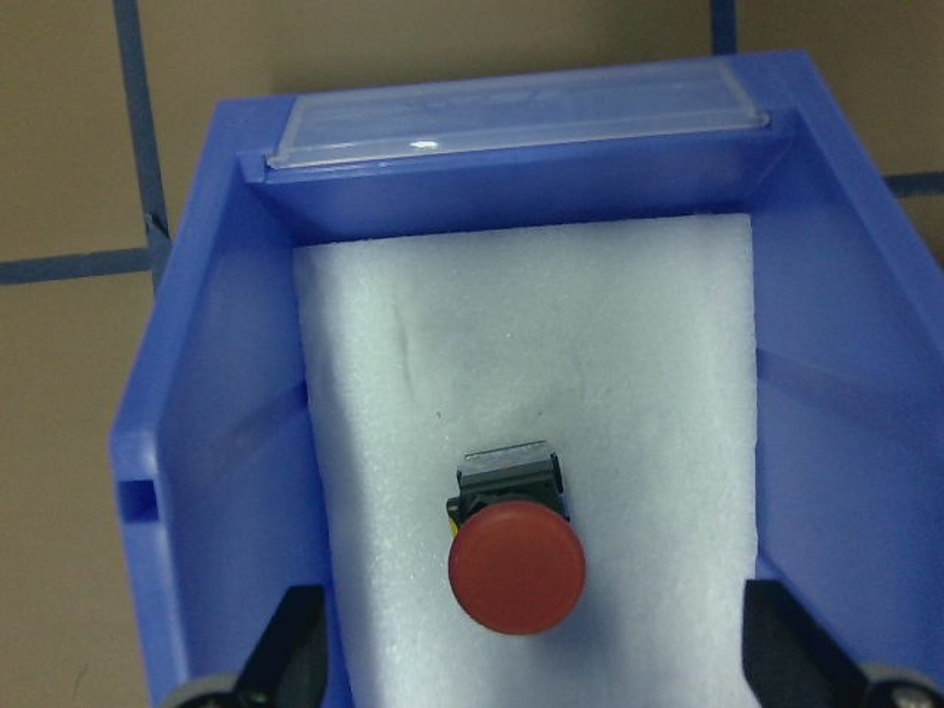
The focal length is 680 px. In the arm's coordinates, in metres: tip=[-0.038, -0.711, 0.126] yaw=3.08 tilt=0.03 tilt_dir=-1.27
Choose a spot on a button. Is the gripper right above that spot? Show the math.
Button: pixel (516, 565)
Where the gripper would land: (523, 557)
Error right in the image ≈ -0.002 m
Error up in the image ≈ -0.002 m
Image right, in the arm's axes = (cos(yaw), sin(yaw)) = (cos(3.08), sin(3.08)) = (-0.998, 0.062)
Image up, in the arm's axes = (-sin(yaw), cos(yaw)) = (-0.062, -0.998)
Move = error right × image right + error up × image up = -0.002 × (-0.998, 0.062) + (-0.002) × (-0.062, -0.998) = (0.002, 0.002) m
Target = tip + move = (-0.038, -0.711) + (0.002, 0.002) = (-0.036, -0.709) m
Length of the move = √(0.002² + 0.002²) = 0.003 m
Lined up (within 0.02 m)? 0.003 < 0.02, so yes
